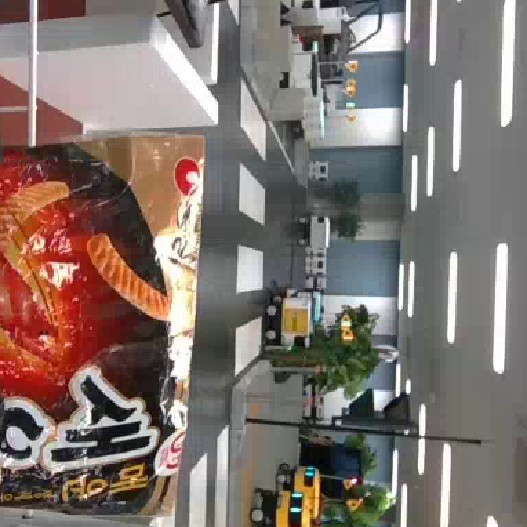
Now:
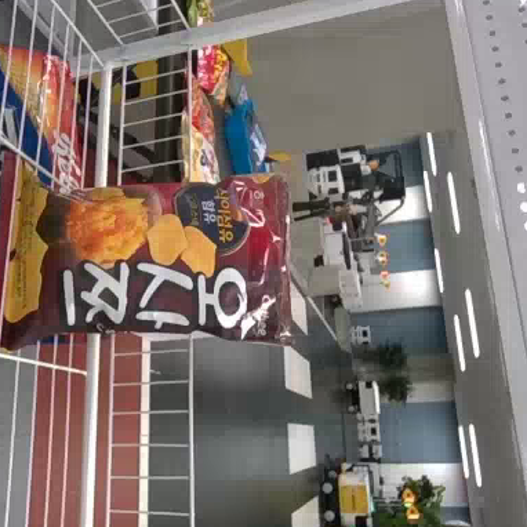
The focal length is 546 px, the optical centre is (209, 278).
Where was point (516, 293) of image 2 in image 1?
out of view
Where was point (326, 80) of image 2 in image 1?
out of view
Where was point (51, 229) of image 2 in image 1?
out of view
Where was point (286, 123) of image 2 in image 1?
out of view
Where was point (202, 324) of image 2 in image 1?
out of view
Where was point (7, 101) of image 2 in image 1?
out of view
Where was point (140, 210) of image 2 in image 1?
out of view
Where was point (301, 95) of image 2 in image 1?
out of view
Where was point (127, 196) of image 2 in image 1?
out of view
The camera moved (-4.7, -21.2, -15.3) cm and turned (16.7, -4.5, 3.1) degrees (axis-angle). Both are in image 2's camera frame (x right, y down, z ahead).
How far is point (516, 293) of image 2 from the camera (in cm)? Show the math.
Match in image 1: out of view, so can't triangulate
Depth by eye: about 40.0 cm
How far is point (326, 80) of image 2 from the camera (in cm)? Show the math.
Match in image 1: out of view, so can't triangulate
Depth by eye: about 211.8 cm
